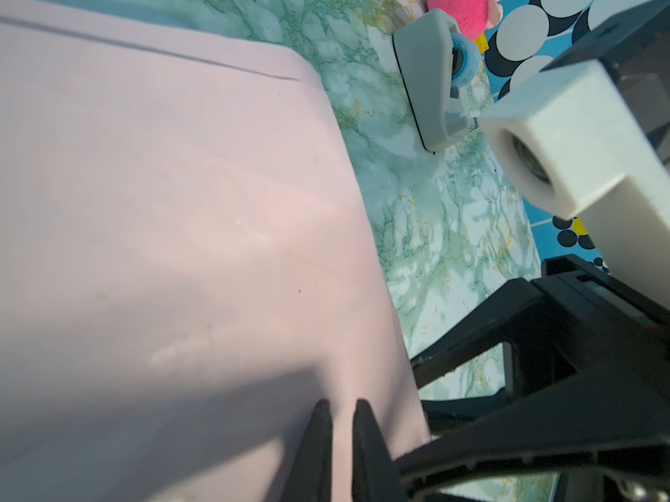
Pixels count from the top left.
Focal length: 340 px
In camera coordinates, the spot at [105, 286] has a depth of 70 mm.
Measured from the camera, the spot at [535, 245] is 532 mm away.
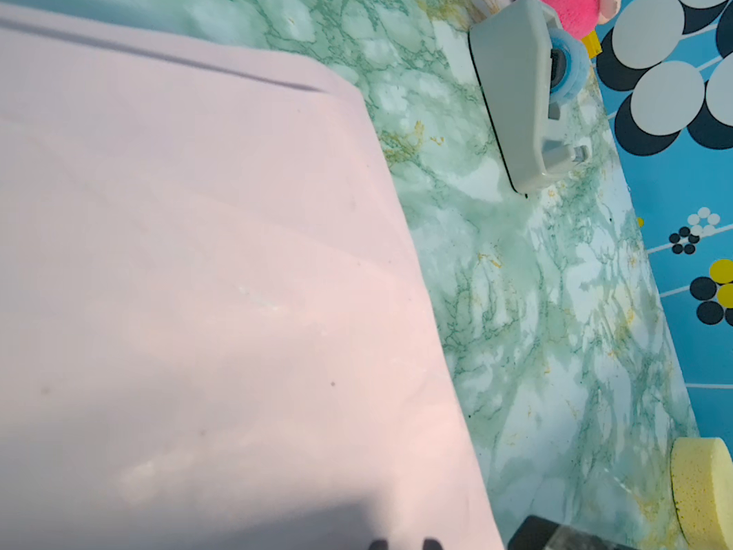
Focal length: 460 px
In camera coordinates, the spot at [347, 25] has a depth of 248 mm.
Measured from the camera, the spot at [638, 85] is 555 mm away.
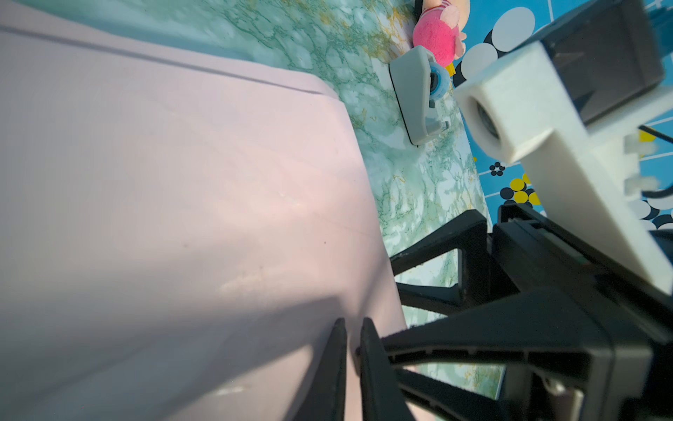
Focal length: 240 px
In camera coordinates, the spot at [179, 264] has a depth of 65 mm.
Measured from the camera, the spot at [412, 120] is 324 mm away.
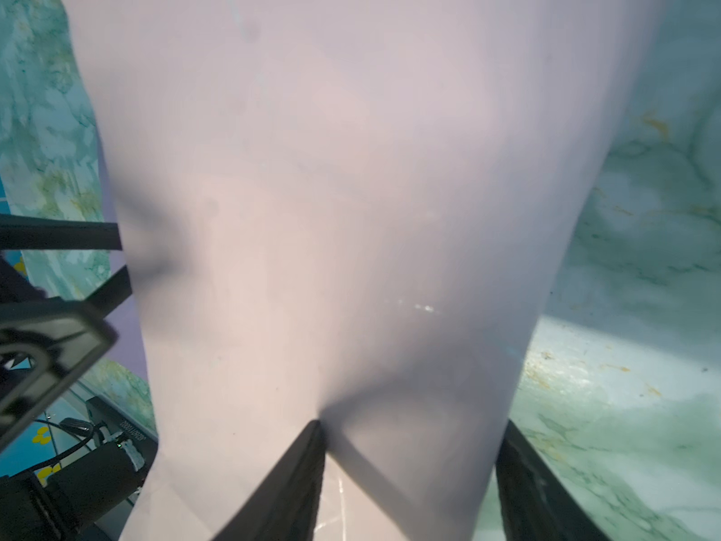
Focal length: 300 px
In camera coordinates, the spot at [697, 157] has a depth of 79 mm.
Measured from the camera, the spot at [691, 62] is 76 mm away.
